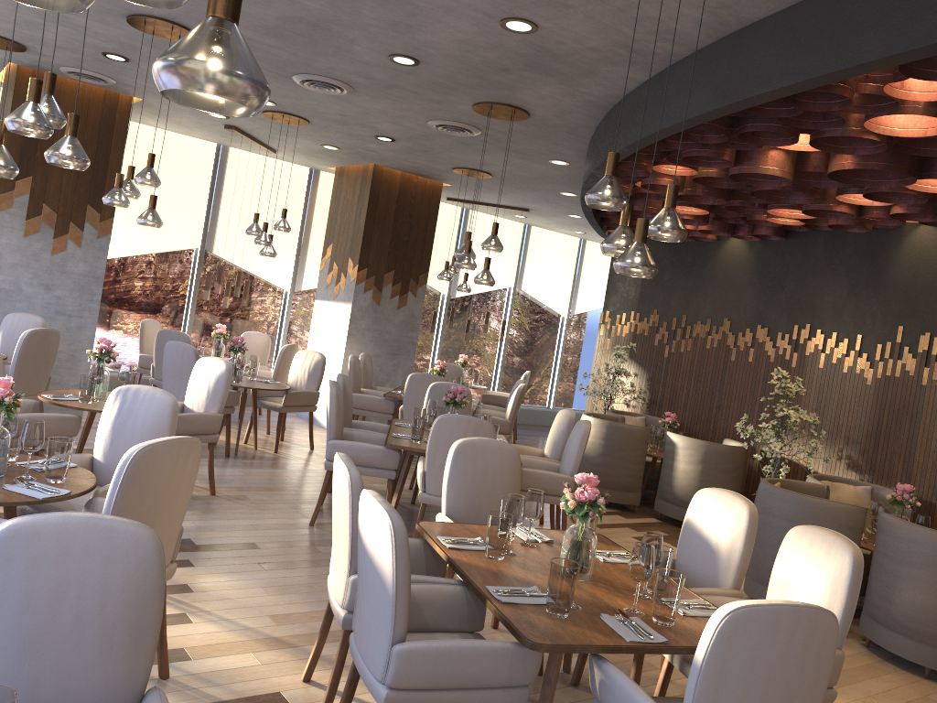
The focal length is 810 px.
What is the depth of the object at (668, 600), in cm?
283.5
